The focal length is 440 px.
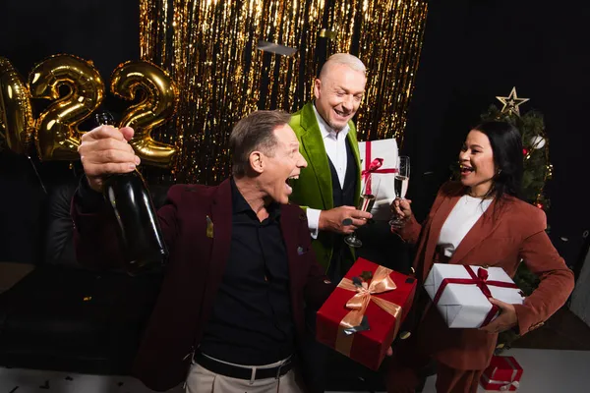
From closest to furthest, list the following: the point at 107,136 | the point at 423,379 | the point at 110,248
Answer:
the point at 107,136 < the point at 110,248 < the point at 423,379

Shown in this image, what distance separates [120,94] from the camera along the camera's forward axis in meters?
3.39

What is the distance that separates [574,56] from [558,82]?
0.24m

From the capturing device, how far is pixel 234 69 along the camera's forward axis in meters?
3.75

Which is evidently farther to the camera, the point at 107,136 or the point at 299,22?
the point at 299,22

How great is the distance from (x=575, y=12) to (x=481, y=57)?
33.2 inches

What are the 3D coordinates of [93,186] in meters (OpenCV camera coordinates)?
(-0.57, -0.03, 1.25)

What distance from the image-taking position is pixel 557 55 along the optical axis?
12.9ft

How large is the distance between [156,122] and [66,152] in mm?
685

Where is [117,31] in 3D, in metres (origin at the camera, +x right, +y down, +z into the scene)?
(-1.42, -1.31, 3.54)

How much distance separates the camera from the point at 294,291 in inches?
72.3

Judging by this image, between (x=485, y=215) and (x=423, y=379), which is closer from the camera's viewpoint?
(x=485, y=215)

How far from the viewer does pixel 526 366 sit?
3.60 metres

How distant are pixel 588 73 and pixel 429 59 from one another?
1428 millimetres

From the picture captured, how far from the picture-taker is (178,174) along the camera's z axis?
13.0 feet

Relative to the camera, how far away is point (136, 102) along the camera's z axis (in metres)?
3.62

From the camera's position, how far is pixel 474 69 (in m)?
3.96

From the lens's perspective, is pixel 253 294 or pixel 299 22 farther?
pixel 299 22

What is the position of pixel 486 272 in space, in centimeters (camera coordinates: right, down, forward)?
(83, 33, 192)

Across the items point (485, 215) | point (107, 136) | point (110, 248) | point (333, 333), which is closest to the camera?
point (107, 136)

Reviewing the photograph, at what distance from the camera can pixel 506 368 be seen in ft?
10.6

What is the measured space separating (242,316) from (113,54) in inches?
108

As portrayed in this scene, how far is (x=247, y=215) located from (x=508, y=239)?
4.09ft
